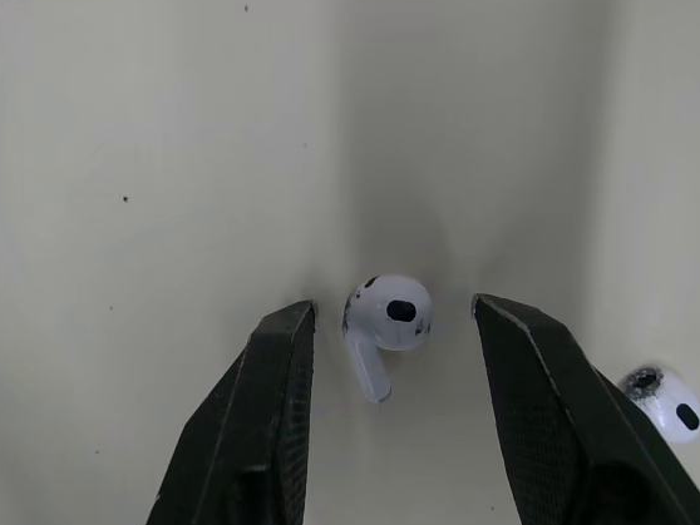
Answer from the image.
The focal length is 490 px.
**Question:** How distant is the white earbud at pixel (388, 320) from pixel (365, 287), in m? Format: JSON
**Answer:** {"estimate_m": 0.008}

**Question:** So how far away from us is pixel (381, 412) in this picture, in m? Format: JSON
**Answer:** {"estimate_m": 0.106}

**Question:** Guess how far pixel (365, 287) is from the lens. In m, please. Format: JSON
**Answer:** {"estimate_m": 0.098}

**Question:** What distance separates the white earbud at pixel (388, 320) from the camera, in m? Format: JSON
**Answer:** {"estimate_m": 0.096}

